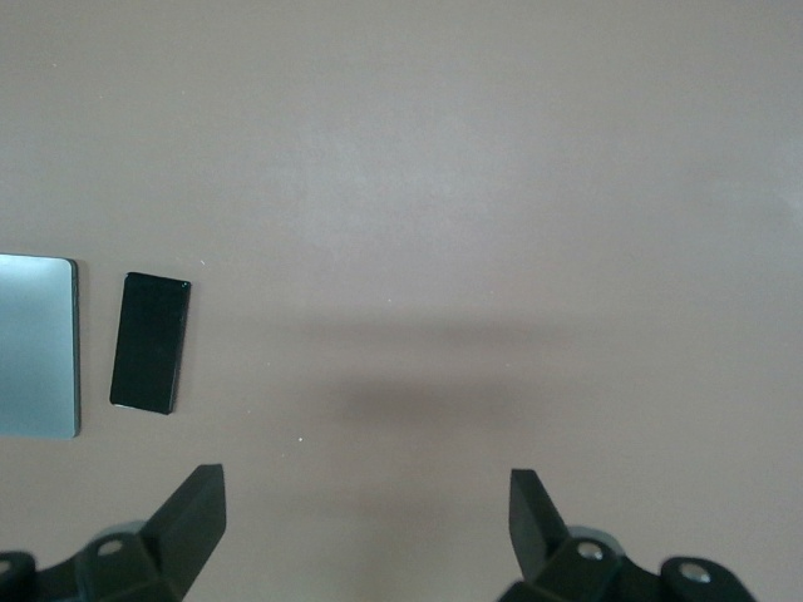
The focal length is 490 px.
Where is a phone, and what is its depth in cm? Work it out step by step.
Pixel: (154, 300)
Endpoints: (141, 408), (158, 277)
Apparent size = √((158 − 141)² + (408 − 277)²) = 132 px
Actual size ≈ 15.4 cm
Distance from the camera = focal length × actual size ÷ apparent size = 490 × 15.4 ÷ 132 = 57.2 cm
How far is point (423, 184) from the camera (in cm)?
53.8
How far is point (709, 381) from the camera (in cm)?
56.6
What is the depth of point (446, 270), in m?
0.550
